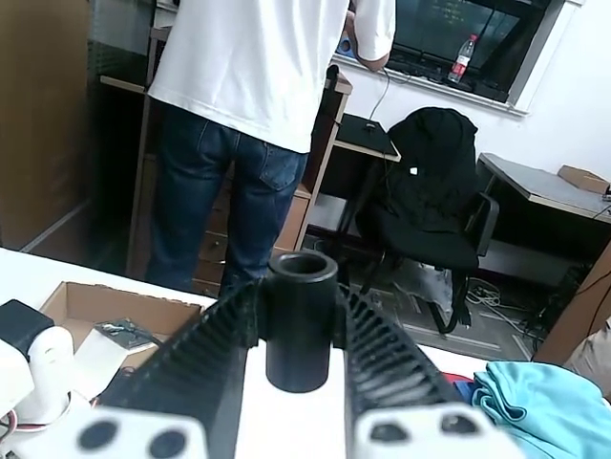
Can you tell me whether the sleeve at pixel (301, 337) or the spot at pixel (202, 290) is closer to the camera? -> sleeve at pixel (301, 337)
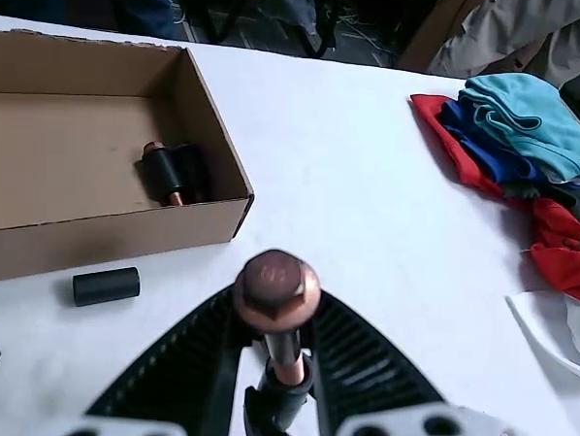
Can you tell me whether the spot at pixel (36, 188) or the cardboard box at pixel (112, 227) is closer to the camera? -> cardboard box at pixel (112, 227)
